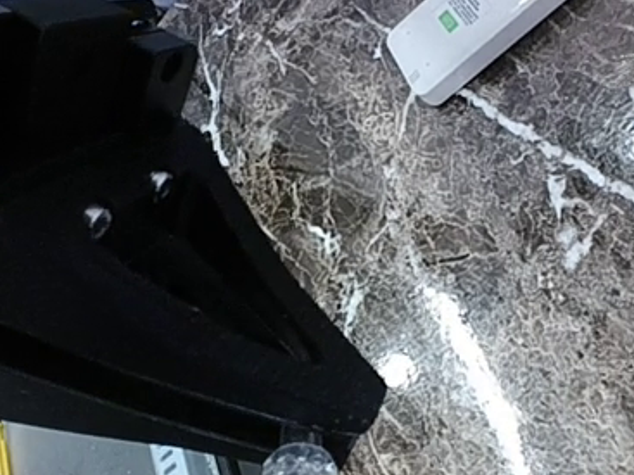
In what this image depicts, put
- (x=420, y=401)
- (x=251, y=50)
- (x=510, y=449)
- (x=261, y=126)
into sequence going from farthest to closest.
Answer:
(x=251, y=50)
(x=261, y=126)
(x=420, y=401)
(x=510, y=449)

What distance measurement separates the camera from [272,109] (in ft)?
1.345

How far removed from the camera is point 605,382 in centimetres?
21.1

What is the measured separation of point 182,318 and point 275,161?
0.302 metres

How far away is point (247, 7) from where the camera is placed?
472mm

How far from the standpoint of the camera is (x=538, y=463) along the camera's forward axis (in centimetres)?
22.1

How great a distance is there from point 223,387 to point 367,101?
0.271m

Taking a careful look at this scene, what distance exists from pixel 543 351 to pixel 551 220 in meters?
0.057

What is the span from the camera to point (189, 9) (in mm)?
555

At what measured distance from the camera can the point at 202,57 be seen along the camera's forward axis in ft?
1.661

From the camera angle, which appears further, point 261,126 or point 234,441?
point 261,126

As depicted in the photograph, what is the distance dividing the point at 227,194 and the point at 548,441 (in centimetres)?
17.4

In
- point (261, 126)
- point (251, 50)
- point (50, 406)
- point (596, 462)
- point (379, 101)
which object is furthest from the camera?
point (251, 50)

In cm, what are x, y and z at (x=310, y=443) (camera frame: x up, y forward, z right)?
(-3.7, 10.4, -0.1)

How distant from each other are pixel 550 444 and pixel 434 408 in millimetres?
60

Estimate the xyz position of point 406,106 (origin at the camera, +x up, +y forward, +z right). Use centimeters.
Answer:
(7.2, 32.0, 5.0)

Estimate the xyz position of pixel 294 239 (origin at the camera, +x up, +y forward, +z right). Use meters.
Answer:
(-0.001, 0.360, -0.014)

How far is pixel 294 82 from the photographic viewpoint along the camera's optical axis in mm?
399

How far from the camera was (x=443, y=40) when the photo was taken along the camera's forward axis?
0.950 feet

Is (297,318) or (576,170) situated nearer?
(297,318)

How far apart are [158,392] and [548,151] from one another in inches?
8.27

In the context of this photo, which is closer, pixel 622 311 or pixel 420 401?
pixel 622 311

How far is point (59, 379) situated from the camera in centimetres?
10.2
